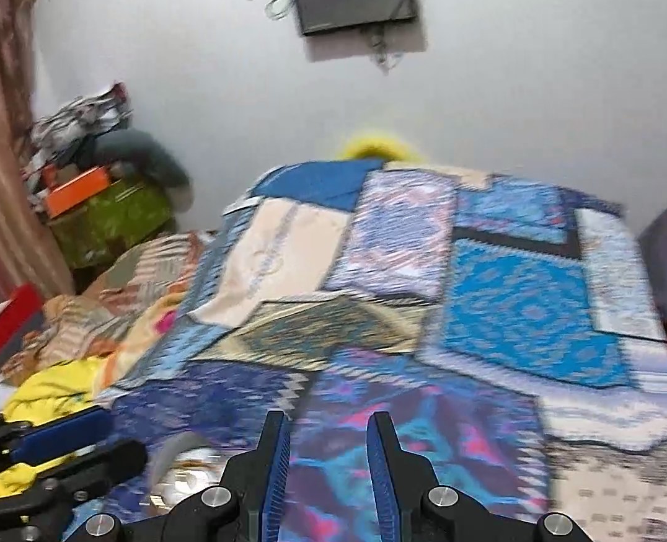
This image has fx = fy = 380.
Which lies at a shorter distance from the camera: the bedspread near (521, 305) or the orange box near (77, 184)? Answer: bedspread
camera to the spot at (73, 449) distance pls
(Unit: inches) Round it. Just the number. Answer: 6
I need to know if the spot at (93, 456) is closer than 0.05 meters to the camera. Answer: No
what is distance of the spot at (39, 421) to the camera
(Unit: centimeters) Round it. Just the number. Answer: 41
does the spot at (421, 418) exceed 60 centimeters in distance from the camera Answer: No
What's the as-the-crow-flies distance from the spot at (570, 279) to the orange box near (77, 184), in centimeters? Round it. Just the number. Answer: 162
